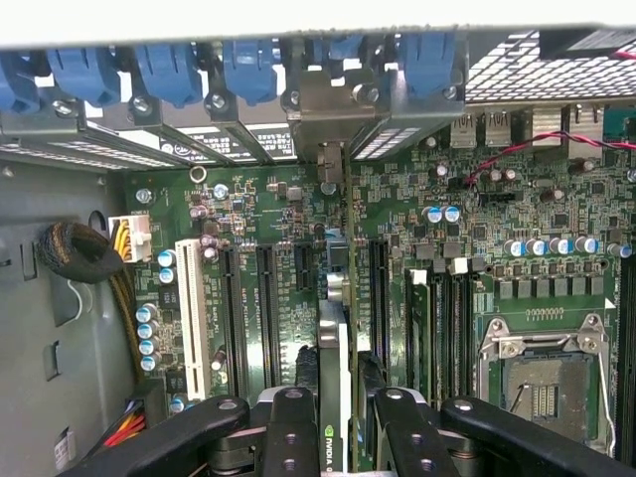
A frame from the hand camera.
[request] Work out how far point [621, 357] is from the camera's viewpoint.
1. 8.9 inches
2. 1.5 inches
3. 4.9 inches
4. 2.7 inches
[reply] 1.
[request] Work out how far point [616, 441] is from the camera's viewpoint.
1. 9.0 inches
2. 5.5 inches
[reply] 1.
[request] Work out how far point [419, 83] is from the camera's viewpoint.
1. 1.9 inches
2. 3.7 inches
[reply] 2.
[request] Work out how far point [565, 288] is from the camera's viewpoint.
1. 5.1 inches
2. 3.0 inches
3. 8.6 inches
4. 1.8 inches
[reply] 3.
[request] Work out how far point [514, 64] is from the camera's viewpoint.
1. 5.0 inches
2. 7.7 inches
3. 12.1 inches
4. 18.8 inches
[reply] 1.
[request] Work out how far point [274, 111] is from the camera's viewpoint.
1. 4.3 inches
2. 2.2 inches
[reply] 1.
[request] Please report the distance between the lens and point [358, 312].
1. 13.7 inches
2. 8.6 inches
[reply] 2.
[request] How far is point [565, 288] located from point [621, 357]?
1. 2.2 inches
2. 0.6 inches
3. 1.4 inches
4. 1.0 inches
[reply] 1.
